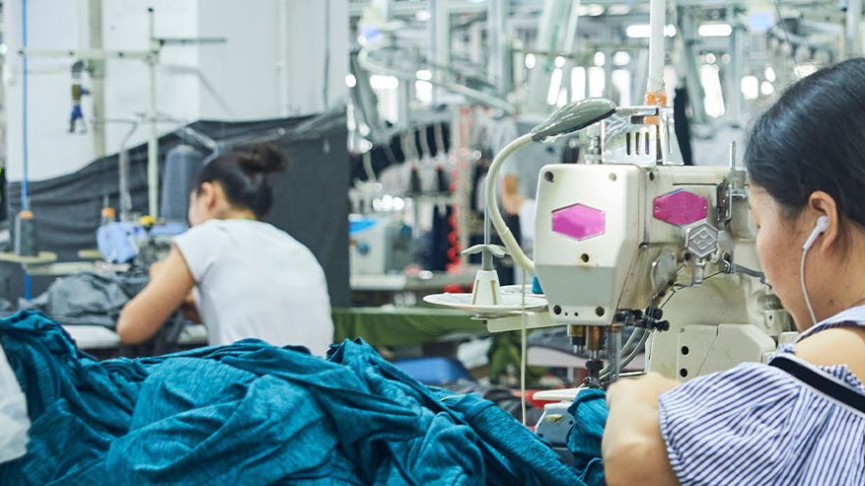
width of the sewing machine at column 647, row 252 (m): 0.31
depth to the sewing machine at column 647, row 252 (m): 2.26
